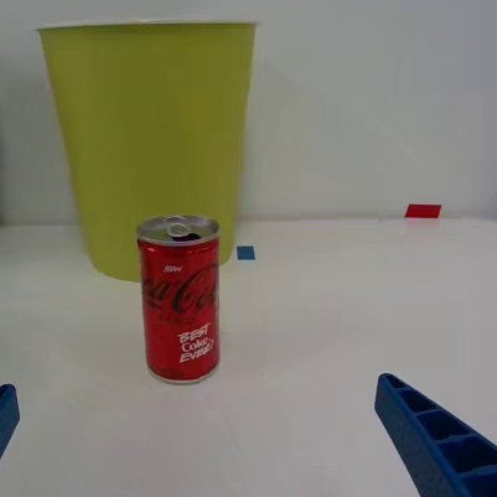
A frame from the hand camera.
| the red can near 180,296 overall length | 4.3 inches. |
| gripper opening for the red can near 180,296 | 1.9 inches. |
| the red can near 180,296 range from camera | 11.7 inches. |
